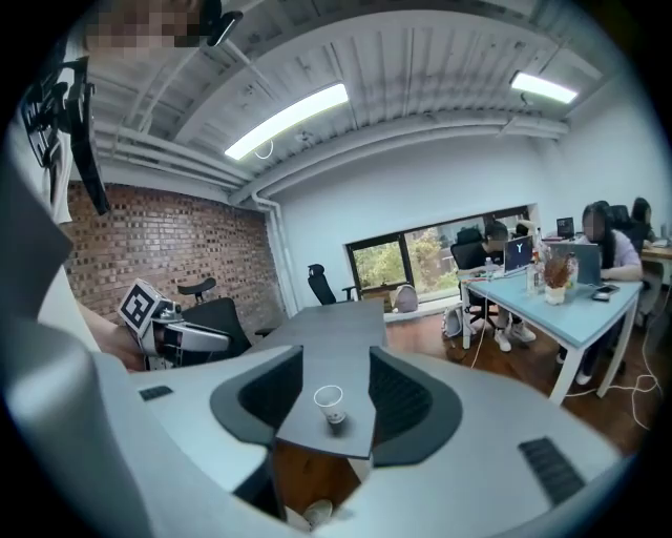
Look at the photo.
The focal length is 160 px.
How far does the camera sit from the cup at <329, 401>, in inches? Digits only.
14.0
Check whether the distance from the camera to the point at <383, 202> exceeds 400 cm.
No.
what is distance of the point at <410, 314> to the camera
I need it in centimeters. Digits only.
220.8
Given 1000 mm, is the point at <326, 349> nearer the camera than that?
Yes.
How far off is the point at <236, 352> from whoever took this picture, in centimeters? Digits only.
110.9
